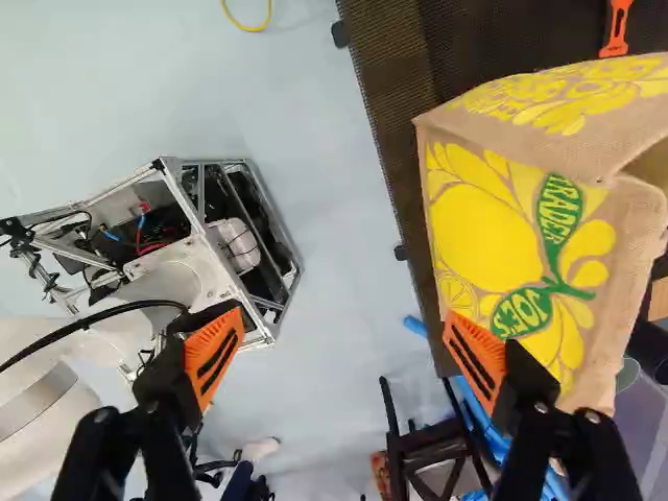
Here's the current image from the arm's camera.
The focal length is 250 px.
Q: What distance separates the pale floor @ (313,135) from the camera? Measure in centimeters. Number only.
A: 102
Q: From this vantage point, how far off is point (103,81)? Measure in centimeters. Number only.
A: 97
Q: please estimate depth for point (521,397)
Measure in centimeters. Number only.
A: 11
